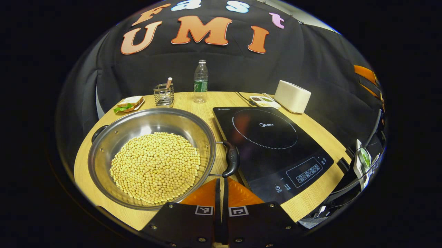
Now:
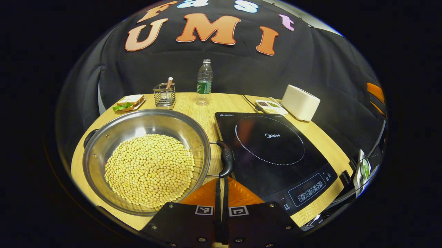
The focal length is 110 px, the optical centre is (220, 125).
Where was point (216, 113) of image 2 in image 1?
[214, 108]
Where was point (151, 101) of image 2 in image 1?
[150, 101]
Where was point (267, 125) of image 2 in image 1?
[261, 116]
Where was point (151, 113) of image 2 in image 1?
[156, 112]
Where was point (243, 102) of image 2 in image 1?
[237, 98]
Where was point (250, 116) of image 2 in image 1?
[245, 110]
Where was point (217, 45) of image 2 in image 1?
[210, 46]
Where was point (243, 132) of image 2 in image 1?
[241, 124]
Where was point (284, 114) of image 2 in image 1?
[277, 107]
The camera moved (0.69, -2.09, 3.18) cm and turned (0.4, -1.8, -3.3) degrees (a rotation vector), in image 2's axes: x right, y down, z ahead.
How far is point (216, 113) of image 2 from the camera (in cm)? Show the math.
Match in image 1: (214, 108)
Lens distortion: small
Without the rotation = (214, 108) rotated by (-0.4, 1.8, 3.3) degrees = (218, 109)
Shift in y = 109 - 113 = -4 px, too small to triangulate
Estimated depth ≈ 33.0 cm
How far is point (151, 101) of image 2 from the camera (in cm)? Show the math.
Match in image 1: (150, 101)
Lens distortion: too large to triangulate
Estimated depth ≈ 48.3 cm
